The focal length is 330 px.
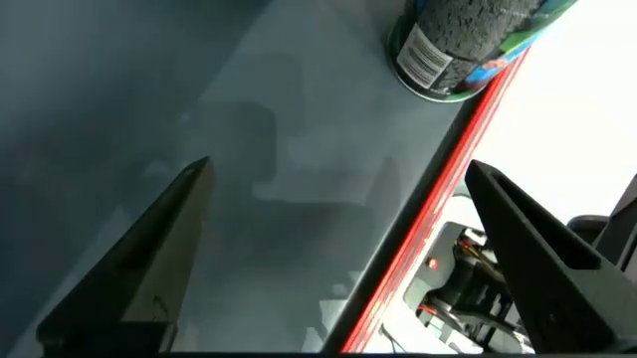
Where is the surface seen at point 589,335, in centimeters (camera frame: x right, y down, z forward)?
(5.9, 3.2, 6.7)

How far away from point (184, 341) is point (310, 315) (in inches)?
2.68

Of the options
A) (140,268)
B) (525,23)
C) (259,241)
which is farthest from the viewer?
(259,241)

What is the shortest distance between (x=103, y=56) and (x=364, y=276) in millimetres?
202

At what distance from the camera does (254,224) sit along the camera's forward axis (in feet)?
0.61

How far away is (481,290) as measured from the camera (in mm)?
886

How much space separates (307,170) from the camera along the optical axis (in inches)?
7.50

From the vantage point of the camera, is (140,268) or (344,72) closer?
(140,268)

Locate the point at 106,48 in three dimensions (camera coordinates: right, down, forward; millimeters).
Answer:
(-125, -81, 194)

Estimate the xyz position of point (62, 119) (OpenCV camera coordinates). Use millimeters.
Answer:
(-146, -37, 187)

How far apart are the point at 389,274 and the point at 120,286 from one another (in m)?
0.14

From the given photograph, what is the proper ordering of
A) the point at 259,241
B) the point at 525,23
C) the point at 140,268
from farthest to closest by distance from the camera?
the point at 259,241, the point at 525,23, the point at 140,268

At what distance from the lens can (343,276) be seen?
0.18 m

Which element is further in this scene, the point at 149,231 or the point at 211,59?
the point at 211,59

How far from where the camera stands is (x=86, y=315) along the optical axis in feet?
0.21

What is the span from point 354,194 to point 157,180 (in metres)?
0.11

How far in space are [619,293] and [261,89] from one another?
18.1cm

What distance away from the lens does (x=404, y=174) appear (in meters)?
0.19

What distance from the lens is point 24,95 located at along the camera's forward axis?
187 millimetres

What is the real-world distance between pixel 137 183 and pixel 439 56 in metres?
0.18

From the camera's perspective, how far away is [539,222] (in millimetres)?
93

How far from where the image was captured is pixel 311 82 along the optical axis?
0.20 metres

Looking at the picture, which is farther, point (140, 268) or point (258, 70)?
point (258, 70)
